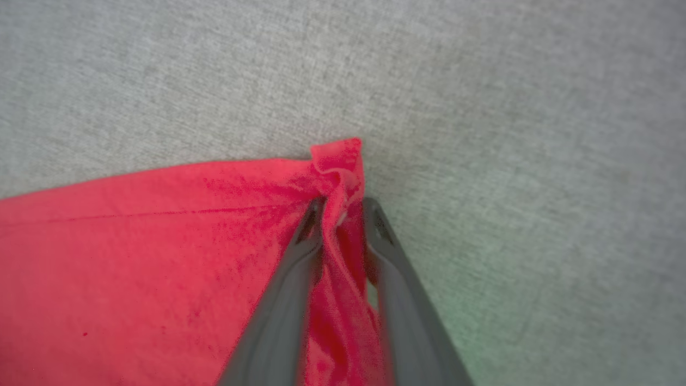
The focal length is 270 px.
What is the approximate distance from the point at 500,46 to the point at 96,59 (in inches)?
5.50

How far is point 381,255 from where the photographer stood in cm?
7.1

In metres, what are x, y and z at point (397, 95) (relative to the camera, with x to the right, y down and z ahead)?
(0.018, -0.032, 0.086)

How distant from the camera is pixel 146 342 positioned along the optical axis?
0.342 feet

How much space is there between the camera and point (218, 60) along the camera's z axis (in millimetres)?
88

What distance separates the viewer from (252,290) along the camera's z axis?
0.10 m

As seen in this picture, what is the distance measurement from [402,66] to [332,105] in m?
0.03

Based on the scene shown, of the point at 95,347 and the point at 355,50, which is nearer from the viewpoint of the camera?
the point at 355,50

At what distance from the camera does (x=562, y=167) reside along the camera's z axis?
86 millimetres

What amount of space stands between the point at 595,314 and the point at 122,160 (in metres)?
0.19

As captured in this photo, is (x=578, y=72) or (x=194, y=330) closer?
(x=578, y=72)

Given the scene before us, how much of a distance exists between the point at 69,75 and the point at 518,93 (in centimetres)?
16.0

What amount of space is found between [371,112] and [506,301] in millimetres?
84

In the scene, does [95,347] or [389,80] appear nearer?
[389,80]

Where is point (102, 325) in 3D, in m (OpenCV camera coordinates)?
(-0.100, 0.055, 0.105)

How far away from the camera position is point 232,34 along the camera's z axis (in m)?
0.09

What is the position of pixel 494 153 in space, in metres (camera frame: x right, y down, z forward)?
(0.050, -0.013, 0.087)

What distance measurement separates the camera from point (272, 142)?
91 millimetres

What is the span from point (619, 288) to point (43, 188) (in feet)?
0.75

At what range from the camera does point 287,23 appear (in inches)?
3.33

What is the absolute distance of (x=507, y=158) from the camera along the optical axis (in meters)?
0.09
